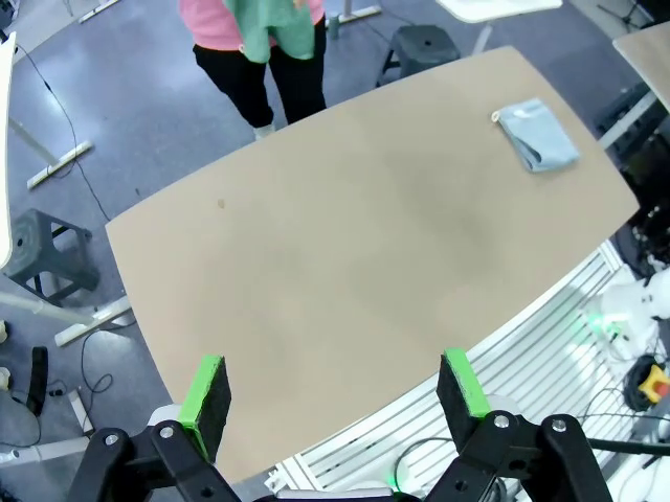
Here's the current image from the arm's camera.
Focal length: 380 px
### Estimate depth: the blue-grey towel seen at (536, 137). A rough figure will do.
80 cm

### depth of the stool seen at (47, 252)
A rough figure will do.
125 cm

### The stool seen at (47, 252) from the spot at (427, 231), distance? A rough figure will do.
146 cm

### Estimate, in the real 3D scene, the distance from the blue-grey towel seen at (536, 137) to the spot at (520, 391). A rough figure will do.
61 cm

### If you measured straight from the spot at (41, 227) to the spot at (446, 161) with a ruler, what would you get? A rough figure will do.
154 cm

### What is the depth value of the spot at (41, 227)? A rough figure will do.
125 cm

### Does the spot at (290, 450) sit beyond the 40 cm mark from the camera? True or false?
true

